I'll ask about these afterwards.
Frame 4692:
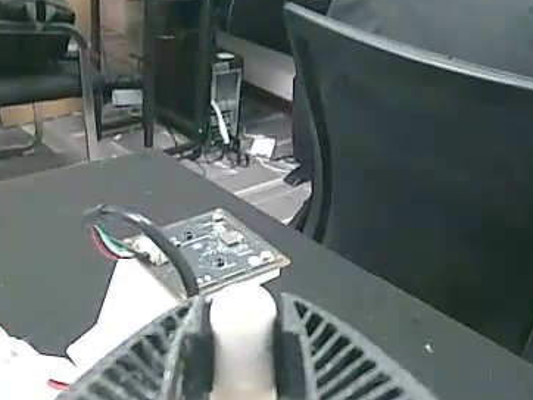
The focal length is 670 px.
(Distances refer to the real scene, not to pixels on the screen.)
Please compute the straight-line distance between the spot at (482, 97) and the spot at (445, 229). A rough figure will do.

About 163 mm.

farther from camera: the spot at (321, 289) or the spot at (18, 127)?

The spot at (18, 127).

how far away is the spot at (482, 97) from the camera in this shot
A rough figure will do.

About 627 mm.

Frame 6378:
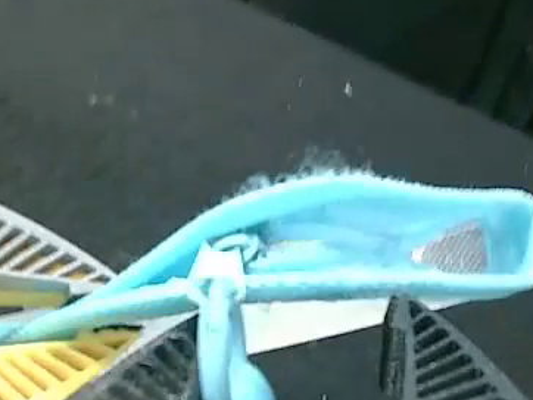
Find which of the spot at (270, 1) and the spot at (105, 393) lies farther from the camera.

The spot at (270, 1).

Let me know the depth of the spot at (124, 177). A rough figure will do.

About 394 mm.

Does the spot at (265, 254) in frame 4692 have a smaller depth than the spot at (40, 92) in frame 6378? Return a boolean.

False

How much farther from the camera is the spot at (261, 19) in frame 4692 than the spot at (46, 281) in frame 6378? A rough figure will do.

2295 mm.

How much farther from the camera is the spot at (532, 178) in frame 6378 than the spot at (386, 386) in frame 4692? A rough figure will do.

327 mm.

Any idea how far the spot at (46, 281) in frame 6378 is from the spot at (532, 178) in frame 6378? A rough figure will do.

About 345 mm.

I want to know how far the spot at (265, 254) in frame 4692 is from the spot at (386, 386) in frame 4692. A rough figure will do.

About 516 mm.

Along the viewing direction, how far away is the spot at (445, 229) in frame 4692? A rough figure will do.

About 726 mm.

